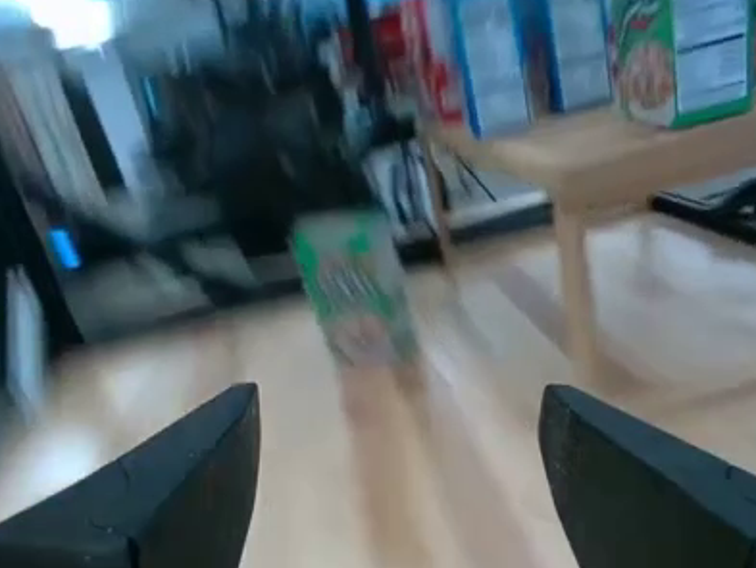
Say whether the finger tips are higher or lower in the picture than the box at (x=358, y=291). lower
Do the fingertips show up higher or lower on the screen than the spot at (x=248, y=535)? higher
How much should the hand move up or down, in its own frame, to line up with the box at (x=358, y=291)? 122 mm down
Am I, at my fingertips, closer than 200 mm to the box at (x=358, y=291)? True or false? false
